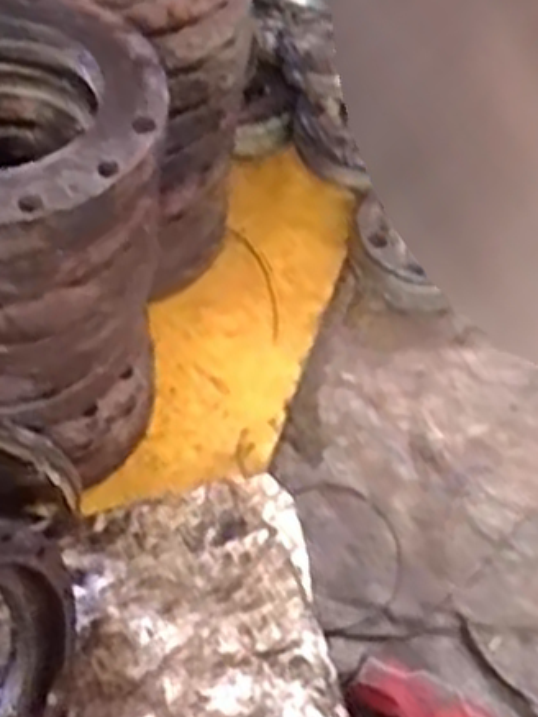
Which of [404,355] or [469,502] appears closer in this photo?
[469,502]

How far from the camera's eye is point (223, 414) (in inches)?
35.40

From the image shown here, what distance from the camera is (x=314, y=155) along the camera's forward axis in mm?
965

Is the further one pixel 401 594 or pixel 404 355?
pixel 404 355

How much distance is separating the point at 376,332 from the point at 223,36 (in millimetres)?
315

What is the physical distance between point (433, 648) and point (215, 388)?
0.269 metres

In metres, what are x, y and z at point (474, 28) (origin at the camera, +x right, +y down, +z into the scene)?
(0.192, -0.309, 1.024)

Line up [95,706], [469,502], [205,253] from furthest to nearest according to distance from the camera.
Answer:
[205,253] → [469,502] → [95,706]

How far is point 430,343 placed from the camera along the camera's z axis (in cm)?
96.2

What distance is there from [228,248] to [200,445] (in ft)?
0.657

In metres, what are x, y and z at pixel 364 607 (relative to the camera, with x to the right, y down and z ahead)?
(0.071, 0.186, 0.822)

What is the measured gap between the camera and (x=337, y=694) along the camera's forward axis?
771 mm

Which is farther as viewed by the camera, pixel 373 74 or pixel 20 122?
pixel 373 74

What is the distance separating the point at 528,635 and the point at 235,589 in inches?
8.77

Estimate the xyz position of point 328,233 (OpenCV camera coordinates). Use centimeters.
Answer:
(5.5, -11.5, 100.5)

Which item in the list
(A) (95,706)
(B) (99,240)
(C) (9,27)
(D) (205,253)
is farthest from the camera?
(D) (205,253)

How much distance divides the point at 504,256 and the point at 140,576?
17.60 inches

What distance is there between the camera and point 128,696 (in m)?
0.761

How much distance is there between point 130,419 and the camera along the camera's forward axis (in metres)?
0.813

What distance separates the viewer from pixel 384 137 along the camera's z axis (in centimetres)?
100.1

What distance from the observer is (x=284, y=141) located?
1.044 metres

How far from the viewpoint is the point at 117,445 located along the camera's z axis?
0.817m

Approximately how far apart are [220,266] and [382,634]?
0.354 m
